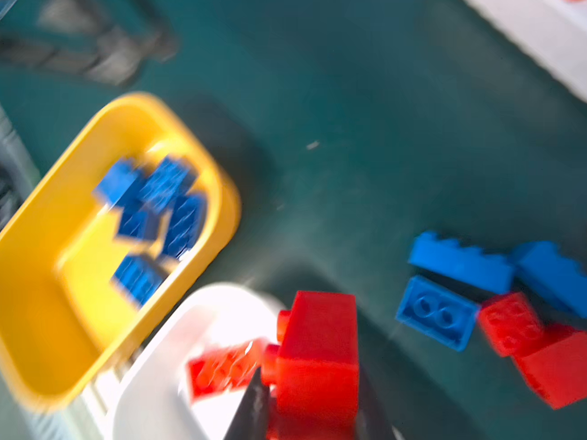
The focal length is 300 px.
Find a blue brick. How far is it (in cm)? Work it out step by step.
Pixel: (438, 312)
Endpoints: (427, 335), (448, 291)
Size in pixels = sqrt((448 - 427)^2 + (335 - 291)^2) = 49 px
True size ≈ 3.5 cm
Distance from the camera = focal length * true size / size in pixels = 300 * 3.5 / 49 = 21.4 cm
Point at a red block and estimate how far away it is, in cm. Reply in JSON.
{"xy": [512, 327], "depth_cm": 21.2}
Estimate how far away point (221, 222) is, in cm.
24.8
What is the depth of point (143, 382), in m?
0.239
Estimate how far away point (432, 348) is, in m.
0.239
